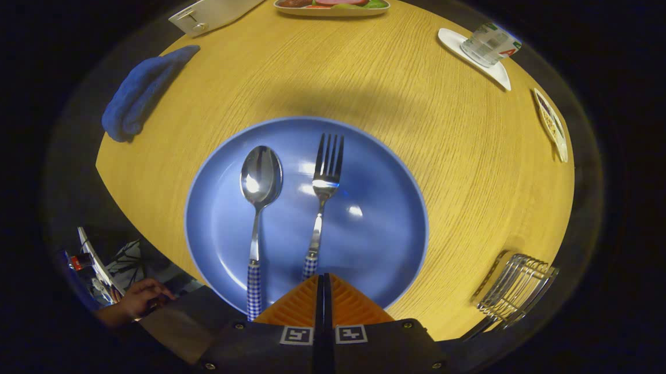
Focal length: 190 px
What's the distance to the blue plate seen at (379, 229) from the camera position in centimetres? Digits only.

15.4

Need depth of the steel spoon seen at (259, 188) from the camera. I need it in centimetres. Digits only.

15.3

Let me know whether the spot at pixel (213, 172) is farther from the camera than 22 cm.

no

Please report the distance between the lens and the steel fork seen at (323, 182). I need it in centimetres. Digits only.

15.4

Can you tell how far the spot at pixel (220, 193) is from the camera in centimetres? Digits only.

15.5

does the spot at pixel (279, 265) sit further than 31 cm away from the lens

no

How far away does the spot at pixel (356, 97) sit from the point where this was shot in centimetres? Digits only.

16.6

Given the spot at pixel (336, 137) and the spot at pixel (327, 86), return the one closer to the camera.

spot at pixel (336, 137)

